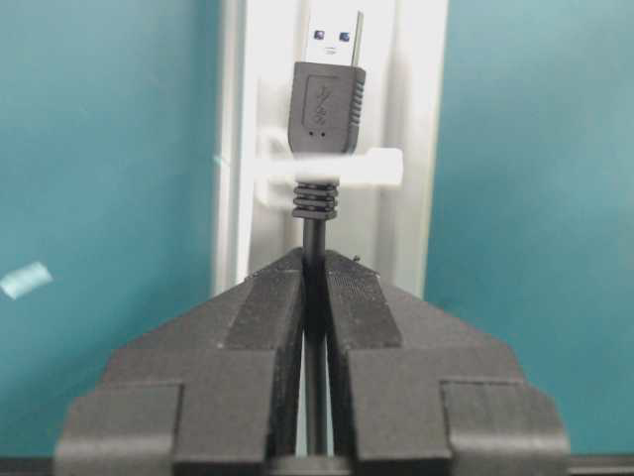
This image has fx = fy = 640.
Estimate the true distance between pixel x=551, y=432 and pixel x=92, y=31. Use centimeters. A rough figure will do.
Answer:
approx. 16 cm
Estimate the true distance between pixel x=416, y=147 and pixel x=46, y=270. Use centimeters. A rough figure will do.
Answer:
approx. 11 cm
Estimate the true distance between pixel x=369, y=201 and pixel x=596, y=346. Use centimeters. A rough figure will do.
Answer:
approx. 14 cm
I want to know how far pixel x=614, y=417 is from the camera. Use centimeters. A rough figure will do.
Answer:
approx. 28 cm
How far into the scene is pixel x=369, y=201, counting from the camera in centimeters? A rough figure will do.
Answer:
approx. 19 cm
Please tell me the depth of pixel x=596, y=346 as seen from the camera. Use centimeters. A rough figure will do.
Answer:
approx. 27 cm
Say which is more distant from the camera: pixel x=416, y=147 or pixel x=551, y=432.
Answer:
pixel x=416, y=147
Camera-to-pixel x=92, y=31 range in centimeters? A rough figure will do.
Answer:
approx. 17 cm
